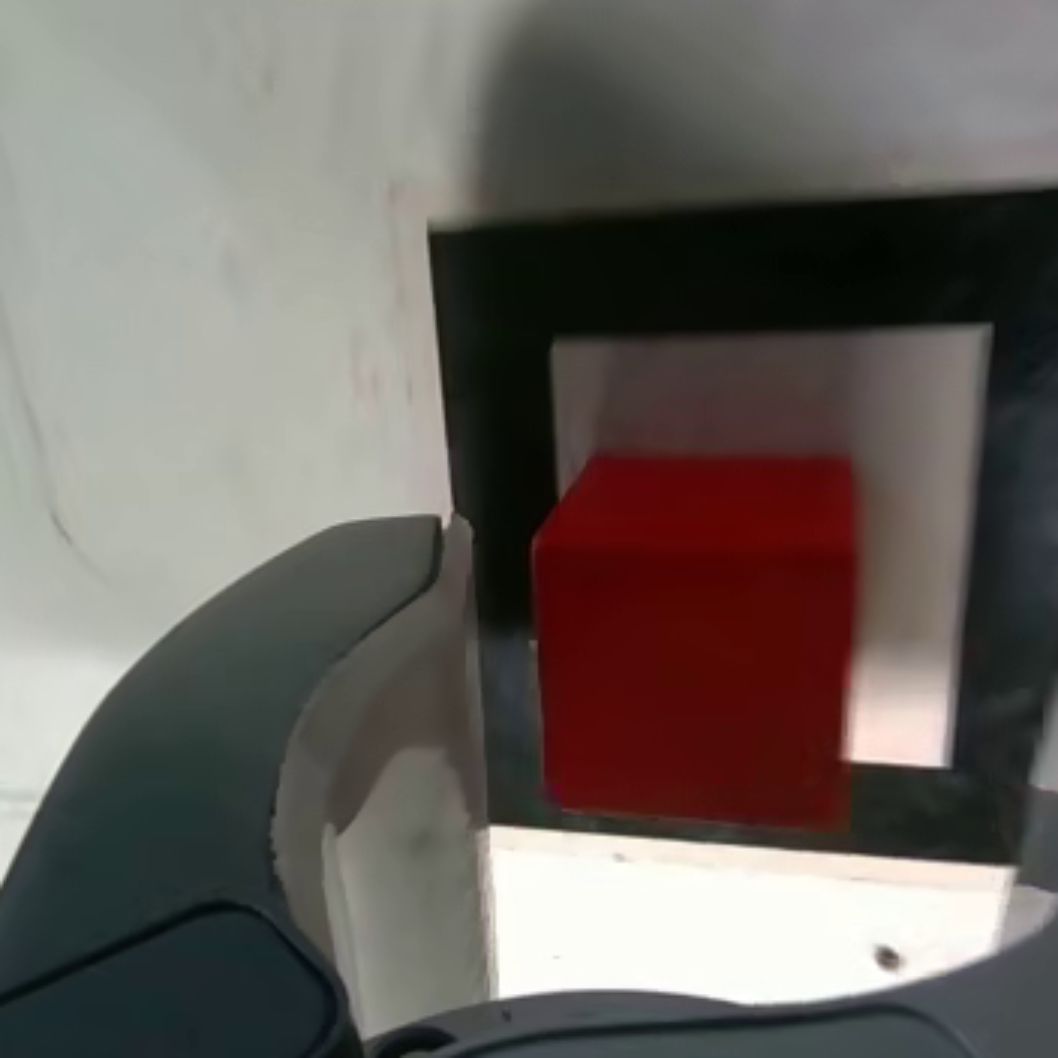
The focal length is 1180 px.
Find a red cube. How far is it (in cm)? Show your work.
Position in the image: (695, 581)
Edge pixels: (538, 637), (850, 642)
Size in the image = √((850 − 538)² + (642 − 637)²) = 312 px
Real size ≈ 3.8 cm
Depth = focal length × real size / size in the image = 1180 × 3.8 / 312 = 14.4 cm
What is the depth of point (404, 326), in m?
0.19
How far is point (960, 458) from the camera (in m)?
0.17
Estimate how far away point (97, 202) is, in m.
0.19
